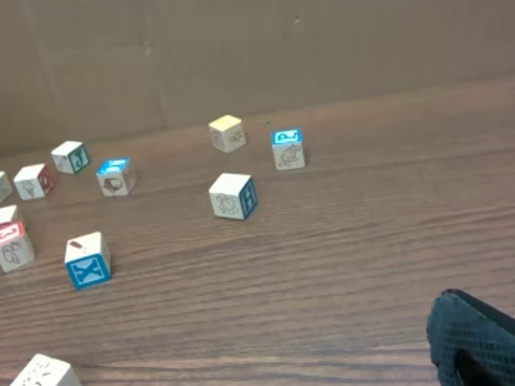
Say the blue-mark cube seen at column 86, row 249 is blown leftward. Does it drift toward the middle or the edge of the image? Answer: The edge.
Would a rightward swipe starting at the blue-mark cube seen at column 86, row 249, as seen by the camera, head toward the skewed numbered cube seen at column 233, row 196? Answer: Yes.
